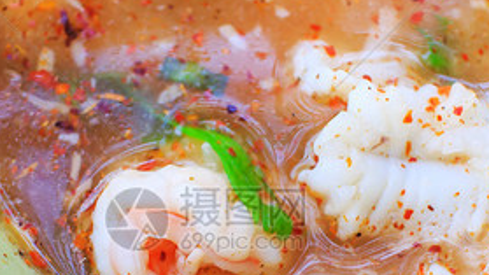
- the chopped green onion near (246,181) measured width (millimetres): 6
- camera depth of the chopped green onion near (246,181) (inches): 9
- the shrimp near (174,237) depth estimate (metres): 0.23
